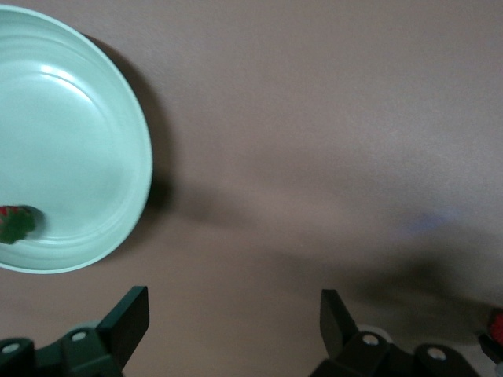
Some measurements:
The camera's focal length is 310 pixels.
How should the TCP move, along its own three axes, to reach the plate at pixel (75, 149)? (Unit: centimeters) 13.5 centimeters left / 8.9 centimeters up / 9.0 centimeters forward
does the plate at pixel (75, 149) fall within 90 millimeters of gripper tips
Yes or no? No
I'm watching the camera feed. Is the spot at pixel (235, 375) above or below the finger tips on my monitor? Below
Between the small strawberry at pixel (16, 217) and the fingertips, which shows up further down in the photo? The fingertips
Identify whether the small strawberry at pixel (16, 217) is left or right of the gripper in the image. Left
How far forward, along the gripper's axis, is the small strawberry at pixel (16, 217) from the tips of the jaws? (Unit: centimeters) 8.7 centimeters
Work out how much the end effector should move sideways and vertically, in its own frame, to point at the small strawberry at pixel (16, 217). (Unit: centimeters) 18.5 centimeters left / 3.3 centimeters up
